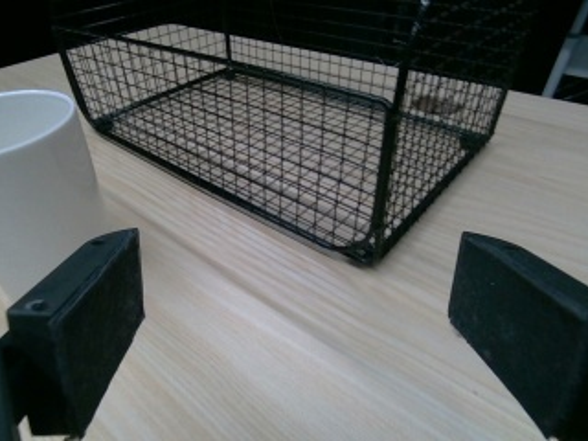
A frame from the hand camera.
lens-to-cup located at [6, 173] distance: 149 mm.
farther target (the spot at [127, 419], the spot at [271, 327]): The spot at [271, 327].
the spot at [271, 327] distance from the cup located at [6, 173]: 141 mm.
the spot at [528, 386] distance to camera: 75 mm.
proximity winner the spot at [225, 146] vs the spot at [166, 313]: The spot at [166, 313].
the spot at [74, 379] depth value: 60 mm.
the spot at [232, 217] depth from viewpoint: 280 mm.
